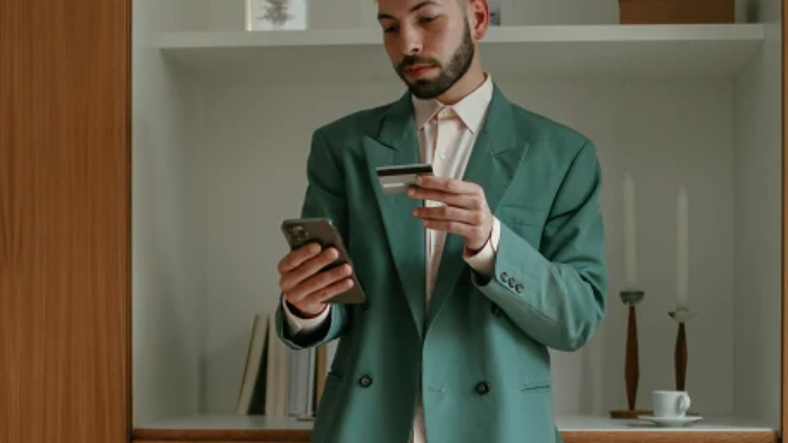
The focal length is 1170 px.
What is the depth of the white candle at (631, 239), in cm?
229.5
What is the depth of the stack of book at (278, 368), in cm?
232.8
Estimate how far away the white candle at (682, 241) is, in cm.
229.9
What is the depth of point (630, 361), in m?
2.33
